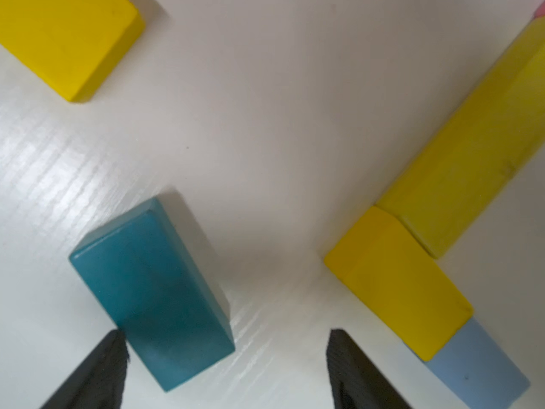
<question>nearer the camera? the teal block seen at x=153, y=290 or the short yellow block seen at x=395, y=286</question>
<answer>The teal block.</answer>
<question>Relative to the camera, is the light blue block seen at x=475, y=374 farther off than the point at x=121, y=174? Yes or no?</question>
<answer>Yes.</answer>
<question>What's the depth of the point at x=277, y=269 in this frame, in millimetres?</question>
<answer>121 mm.</answer>
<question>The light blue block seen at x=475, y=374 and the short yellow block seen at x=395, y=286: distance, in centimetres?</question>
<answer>6.9 cm.</answer>
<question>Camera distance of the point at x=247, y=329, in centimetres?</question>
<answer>12.4 cm.</answer>
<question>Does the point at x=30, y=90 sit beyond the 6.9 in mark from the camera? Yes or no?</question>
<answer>No.</answer>
